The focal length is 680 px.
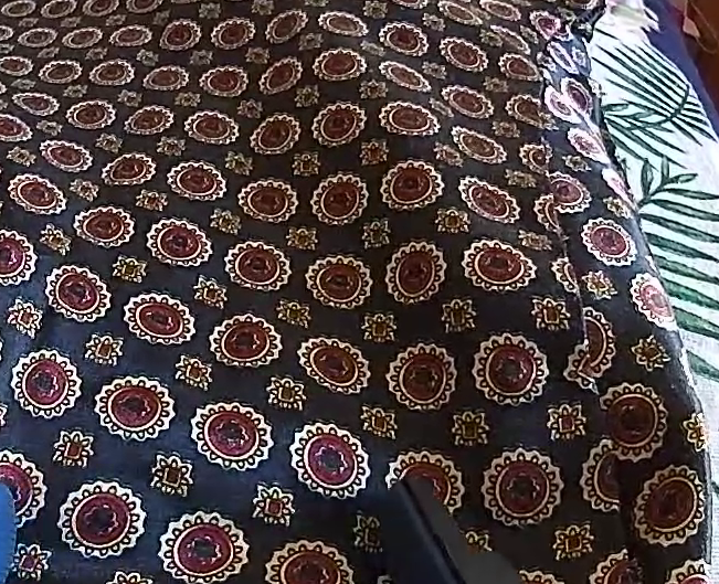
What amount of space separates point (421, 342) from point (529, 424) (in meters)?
0.03

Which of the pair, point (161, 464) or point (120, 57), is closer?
point (161, 464)

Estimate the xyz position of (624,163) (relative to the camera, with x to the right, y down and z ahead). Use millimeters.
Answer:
(94, -44, 231)

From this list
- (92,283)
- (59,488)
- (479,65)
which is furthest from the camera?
(479,65)

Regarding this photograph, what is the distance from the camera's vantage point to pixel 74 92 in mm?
190

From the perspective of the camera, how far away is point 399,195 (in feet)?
0.53

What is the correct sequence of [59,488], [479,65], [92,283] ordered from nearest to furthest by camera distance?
[59,488] < [92,283] < [479,65]

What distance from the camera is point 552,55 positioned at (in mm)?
213

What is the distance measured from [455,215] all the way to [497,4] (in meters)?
0.11

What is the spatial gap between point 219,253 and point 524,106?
0.09m

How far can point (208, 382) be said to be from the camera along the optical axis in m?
0.13

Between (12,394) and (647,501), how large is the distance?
4.87 inches

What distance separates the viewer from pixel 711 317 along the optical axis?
0.609 ft

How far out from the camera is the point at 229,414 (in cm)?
13.0

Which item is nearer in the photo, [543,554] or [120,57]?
[543,554]

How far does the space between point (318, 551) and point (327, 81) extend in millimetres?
124

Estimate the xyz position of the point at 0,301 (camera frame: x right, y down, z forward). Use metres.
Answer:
(-0.076, 0.002, 0.136)

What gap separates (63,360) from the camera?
0.432 feet

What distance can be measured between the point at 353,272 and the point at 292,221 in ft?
0.07

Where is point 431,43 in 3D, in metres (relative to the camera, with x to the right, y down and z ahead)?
(0.023, -0.073, 0.198)

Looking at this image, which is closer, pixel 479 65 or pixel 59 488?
pixel 59 488

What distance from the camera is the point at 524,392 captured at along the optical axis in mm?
134

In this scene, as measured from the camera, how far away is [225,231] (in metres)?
0.16
